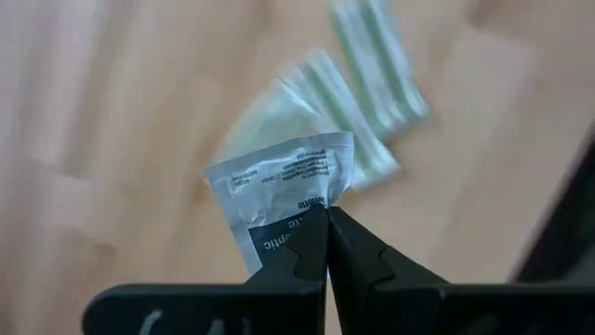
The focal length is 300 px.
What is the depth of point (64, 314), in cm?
24.8
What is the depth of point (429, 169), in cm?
19.5
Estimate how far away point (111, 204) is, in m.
0.23
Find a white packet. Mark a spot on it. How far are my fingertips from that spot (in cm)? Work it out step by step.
Where the fingertips would meet: at (327, 222), depth ≈ 11.0 cm
White packet: at (290, 176), depth ≈ 10.3 cm
Forward = object depth - fingertip depth = 10.3 - 11.0 = -0.7 cm
Right of the fingertips ≈ -1.3 cm
Down from the fingertips ≈ -1.7 cm
Distance = √(forward² + right² + down²) = √((-0.7)² + (-1.3)² + (-1.7)²) = 2.3 cm
